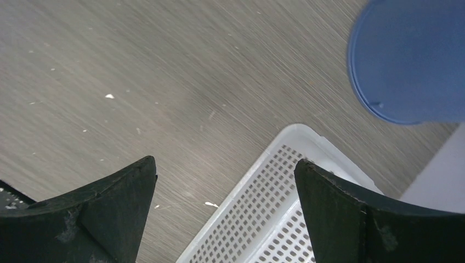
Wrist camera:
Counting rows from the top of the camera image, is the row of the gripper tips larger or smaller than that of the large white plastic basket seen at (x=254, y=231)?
Smaller

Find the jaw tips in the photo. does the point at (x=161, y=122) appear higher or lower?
Higher

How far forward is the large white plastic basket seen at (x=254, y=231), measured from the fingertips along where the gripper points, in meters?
Approx. 0.023 m

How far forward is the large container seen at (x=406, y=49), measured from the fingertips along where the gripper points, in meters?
Approx. 0.195 m

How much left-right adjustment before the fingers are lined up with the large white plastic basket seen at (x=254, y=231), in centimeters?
Right 3.6 cm

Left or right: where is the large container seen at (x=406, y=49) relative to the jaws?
Right

